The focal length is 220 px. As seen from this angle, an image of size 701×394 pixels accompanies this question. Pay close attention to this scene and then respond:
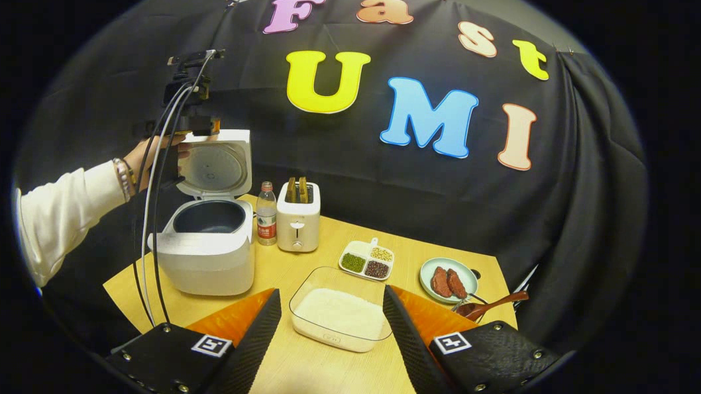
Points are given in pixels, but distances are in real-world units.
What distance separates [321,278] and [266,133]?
656 mm

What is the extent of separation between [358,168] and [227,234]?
0.563m

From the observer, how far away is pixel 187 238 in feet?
1.065

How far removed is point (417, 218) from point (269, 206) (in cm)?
58.0

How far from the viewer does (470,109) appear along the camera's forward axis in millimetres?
642

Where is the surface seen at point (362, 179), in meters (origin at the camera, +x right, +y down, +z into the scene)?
(0.046, -0.076, 0.826)

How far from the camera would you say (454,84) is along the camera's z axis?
24.26 inches

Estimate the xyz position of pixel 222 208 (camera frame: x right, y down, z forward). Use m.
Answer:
(-0.349, 0.035, 0.510)

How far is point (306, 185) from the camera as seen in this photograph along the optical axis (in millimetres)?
646

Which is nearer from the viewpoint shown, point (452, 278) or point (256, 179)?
point (452, 278)

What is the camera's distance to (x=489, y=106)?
0.612m

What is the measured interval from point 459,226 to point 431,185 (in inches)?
9.57

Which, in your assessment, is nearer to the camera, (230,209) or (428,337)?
(428,337)

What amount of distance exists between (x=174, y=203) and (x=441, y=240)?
1332mm

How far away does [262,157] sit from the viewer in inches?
32.64

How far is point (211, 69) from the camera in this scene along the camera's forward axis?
2.109ft

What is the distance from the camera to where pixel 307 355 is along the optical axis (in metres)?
0.295

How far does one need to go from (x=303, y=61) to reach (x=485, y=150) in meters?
0.787

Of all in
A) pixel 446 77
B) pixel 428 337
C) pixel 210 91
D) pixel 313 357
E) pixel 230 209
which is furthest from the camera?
pixel 210 91

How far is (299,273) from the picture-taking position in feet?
1.735

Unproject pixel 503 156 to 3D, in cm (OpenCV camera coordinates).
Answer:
(60.9, -18.4, 66.6)

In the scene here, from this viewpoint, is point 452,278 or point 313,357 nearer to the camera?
point 313,357

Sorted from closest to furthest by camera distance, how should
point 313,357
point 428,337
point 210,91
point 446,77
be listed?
point 428,337 < point 313,357 < point 446,77 < point 210,91
